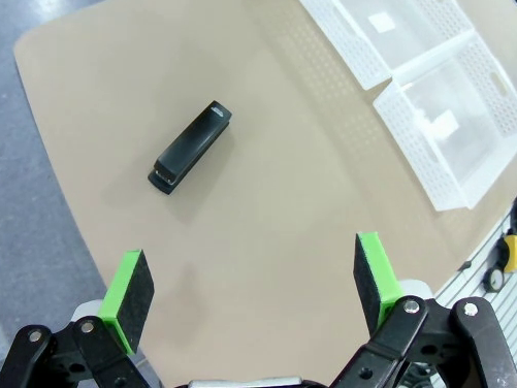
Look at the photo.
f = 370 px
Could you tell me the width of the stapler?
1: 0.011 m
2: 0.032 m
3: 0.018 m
2
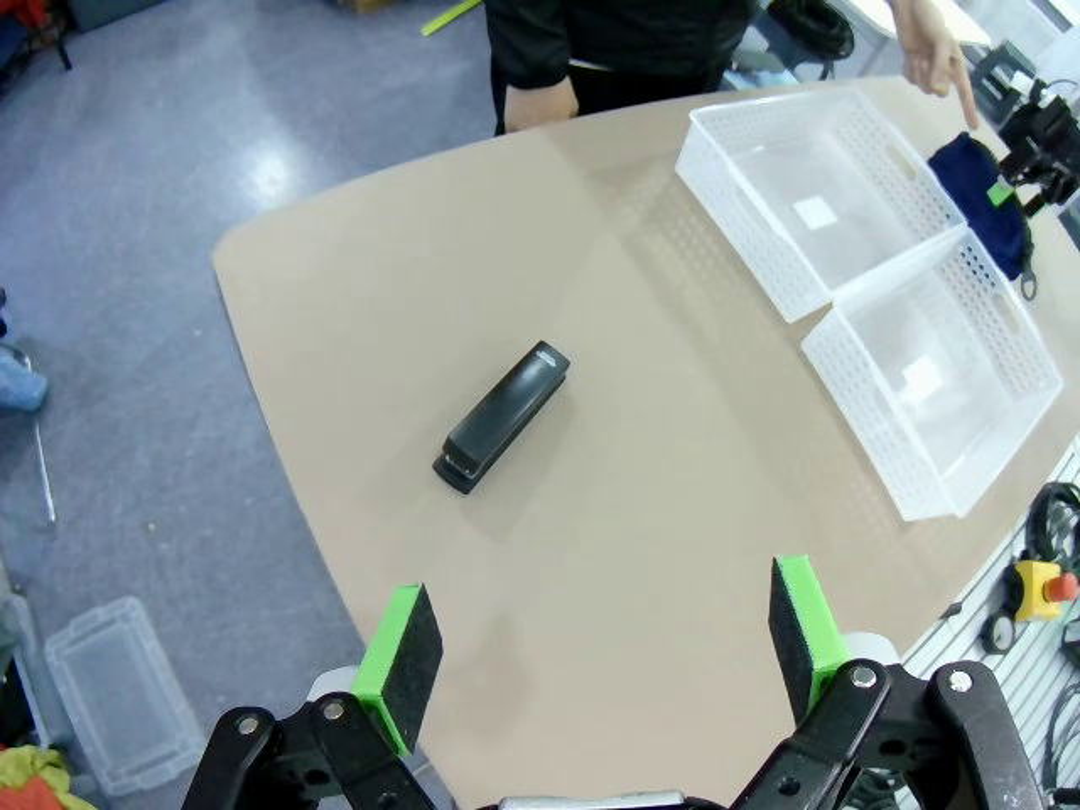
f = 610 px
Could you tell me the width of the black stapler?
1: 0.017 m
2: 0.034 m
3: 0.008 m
2
